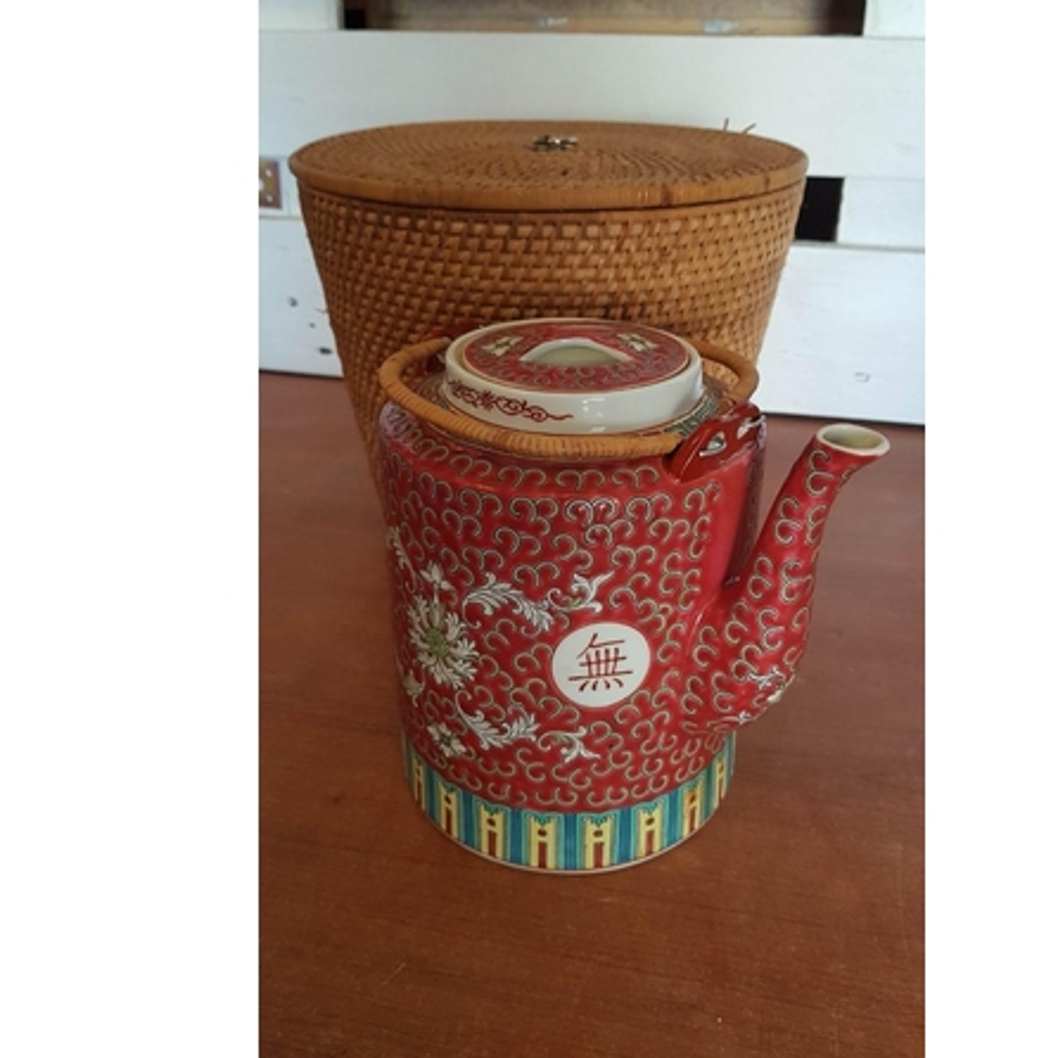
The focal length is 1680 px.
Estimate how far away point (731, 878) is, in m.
0.607
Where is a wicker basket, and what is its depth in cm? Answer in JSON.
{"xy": [544, 231], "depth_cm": 64.0}
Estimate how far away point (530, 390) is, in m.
0.558
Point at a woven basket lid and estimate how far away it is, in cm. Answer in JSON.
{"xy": [546, 164], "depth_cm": 68.9}
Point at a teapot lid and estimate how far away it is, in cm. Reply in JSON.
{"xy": [572, 375], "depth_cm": 56.7}
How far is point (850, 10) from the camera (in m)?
0.946
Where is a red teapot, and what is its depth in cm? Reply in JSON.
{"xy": [589, 580], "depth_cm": 55.9}
